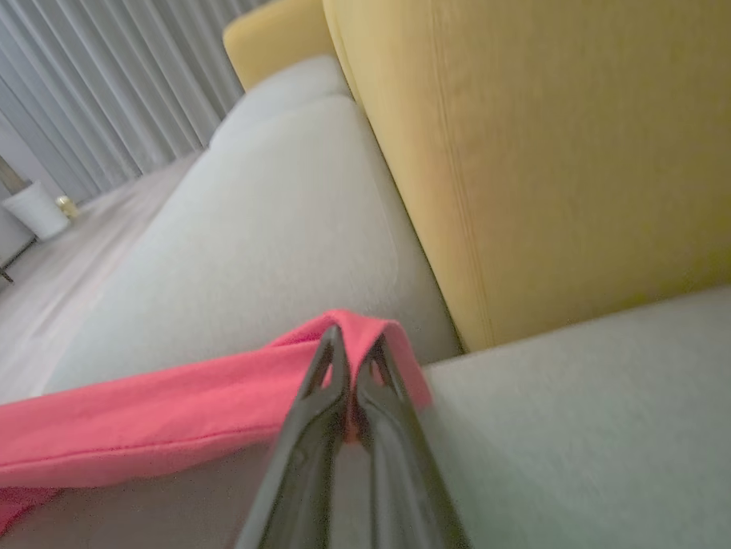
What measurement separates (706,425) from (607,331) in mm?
90

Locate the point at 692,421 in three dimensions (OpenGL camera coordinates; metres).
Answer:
(0.166, -0.075, -0.196)

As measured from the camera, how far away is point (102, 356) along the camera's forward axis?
486 mm

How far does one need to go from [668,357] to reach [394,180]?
1.574ft

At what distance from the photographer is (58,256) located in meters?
2.413

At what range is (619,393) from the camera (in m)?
0.222

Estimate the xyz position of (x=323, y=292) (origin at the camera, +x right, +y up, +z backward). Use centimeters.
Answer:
(-4.7, -2.0, -44.2)

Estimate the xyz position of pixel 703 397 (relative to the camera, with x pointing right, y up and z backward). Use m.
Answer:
(0.178, -0.065, -0.205)

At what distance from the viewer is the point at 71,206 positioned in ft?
10.299

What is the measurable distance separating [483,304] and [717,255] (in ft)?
0.634

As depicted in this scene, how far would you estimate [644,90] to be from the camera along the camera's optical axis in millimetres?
255

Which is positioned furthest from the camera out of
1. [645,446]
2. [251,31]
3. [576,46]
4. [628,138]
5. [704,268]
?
[251,31]

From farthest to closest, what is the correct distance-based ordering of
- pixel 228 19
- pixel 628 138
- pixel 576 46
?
pixel 228 19 > pixel 628 138 > pixel 576 46

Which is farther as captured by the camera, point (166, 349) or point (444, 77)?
point (166, 349)

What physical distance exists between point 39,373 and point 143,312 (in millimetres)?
1163

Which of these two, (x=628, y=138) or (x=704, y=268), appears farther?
(x=704, y=268)

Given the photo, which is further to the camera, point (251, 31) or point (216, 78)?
point (216, 78)

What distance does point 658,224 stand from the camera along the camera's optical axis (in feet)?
1.019

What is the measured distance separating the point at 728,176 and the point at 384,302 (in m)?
0.296

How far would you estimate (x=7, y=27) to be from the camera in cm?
279.6

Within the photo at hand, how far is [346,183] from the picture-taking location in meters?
0.658

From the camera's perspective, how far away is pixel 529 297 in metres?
0.350

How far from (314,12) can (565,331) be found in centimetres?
245.1
